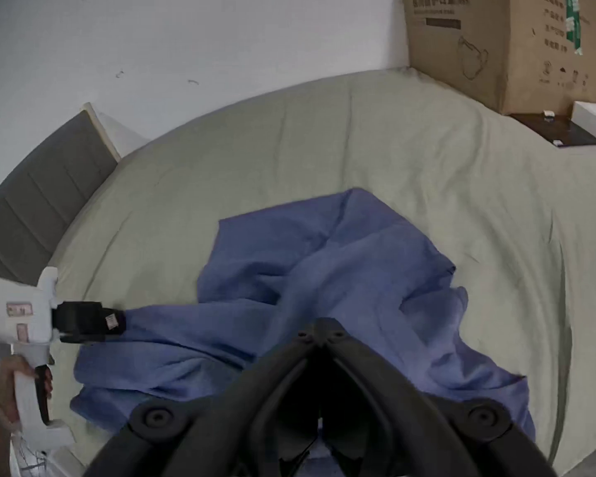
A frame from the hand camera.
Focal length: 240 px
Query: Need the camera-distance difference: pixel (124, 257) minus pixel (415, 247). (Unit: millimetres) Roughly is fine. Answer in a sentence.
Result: I'd say 159 mm.
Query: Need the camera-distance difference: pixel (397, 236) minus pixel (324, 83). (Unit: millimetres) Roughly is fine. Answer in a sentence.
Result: I'd say -513 mm.
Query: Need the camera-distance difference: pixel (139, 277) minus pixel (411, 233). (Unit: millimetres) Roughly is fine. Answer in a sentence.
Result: I'd say 99 mm.
